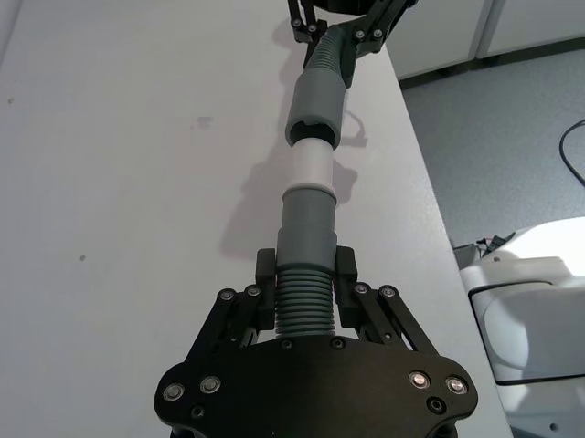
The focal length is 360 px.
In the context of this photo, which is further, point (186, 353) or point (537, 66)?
point (537, 66)

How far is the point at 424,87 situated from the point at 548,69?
0.357 m

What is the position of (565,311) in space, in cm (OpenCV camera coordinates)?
(39.9, 13.3, 51.8)

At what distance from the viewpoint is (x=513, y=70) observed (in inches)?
41.16

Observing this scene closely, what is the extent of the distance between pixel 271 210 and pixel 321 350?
0.593ft

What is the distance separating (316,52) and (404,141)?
12.8cm

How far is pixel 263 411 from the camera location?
0.096 m

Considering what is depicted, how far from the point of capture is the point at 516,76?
103.5 centimetres

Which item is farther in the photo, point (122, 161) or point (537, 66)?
point (537, 66)

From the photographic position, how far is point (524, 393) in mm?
482

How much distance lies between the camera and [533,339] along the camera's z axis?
19.82 inches

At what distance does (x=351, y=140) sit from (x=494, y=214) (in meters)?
0.697

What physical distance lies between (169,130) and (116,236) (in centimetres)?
11.1

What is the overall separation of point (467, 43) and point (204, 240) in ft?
3.237

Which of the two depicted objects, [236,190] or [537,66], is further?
[537,66]

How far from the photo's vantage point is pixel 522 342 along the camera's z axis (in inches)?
19.82

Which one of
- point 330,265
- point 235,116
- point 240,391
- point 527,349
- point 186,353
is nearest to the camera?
point 240,391

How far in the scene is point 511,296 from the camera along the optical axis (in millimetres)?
548

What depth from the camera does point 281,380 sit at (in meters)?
0.104

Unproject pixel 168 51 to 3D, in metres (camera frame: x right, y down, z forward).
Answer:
(-0.131, -0.181, 0.381)

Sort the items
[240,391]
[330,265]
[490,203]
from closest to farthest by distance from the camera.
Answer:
[240,391] → [330,265] → [490,203]

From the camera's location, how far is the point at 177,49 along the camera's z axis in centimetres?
38.0

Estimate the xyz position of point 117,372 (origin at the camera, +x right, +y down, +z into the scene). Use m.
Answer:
(-0.115, 0.101, 0.235)
